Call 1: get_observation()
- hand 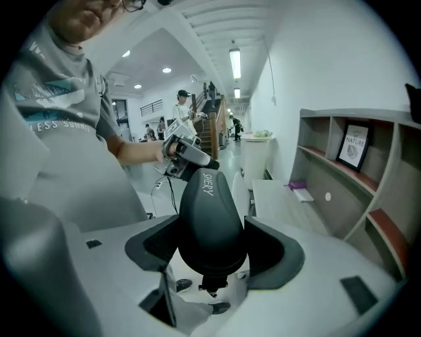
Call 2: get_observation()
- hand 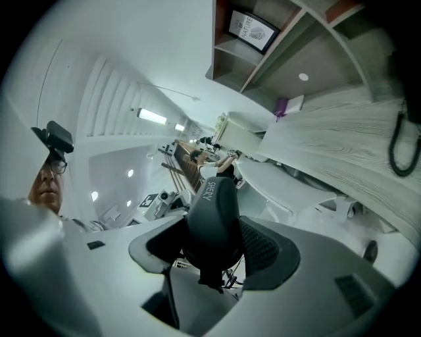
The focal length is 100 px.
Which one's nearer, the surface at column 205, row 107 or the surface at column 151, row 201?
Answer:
surface at column 151, row 201
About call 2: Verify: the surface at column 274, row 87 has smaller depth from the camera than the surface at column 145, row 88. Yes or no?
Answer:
Yes.
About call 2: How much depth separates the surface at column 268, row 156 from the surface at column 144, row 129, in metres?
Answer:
1.82
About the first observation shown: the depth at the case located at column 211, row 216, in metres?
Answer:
0.09
